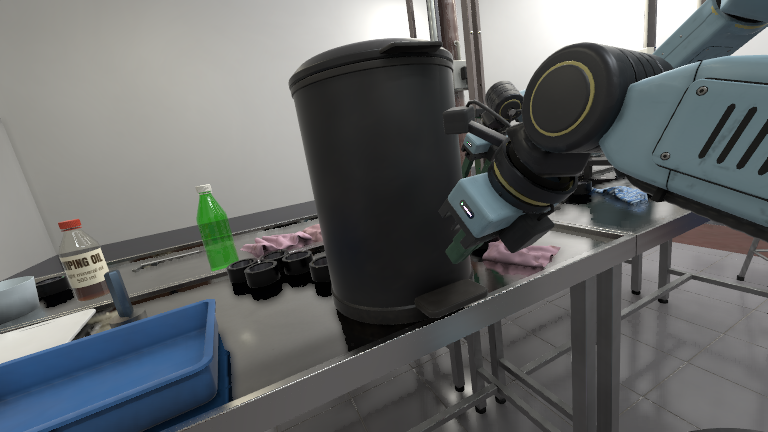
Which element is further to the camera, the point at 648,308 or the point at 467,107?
the point at 648,308

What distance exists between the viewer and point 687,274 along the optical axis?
1477 millimetres

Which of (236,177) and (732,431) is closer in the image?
(732,431)

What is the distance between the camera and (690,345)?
4.270 ft

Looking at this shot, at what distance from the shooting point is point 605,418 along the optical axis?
30.31 inches

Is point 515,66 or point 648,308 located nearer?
point 648,308

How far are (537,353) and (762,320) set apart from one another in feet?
3.312

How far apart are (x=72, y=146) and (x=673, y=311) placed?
455.0cm

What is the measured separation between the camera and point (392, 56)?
362 millimetres

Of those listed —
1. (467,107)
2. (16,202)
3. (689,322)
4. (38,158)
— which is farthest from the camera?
(38,158)

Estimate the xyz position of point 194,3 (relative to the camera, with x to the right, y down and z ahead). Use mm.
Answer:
(-1842, -2066, 2999)

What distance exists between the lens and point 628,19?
267.3cm

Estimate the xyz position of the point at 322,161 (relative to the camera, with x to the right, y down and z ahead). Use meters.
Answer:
(-0.083, -0.074, 0.418)

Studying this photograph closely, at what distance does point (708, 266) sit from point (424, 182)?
245.1 centimetres

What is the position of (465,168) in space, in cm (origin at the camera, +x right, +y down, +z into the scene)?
(20.9, -12.2, 79.1)

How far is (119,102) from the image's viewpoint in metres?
2.869

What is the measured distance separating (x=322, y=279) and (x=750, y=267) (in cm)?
255.5

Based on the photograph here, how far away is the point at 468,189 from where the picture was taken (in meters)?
0.260

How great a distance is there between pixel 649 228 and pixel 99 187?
3.936 meters

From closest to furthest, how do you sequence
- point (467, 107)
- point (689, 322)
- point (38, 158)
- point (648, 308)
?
1. point (467, 107)
2. point (689, 322)
3. point (648, 308)
4. point (38, 158)

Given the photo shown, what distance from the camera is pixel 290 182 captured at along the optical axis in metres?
3.605

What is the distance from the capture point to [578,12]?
301.4 centimetres

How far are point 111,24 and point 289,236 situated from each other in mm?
3287
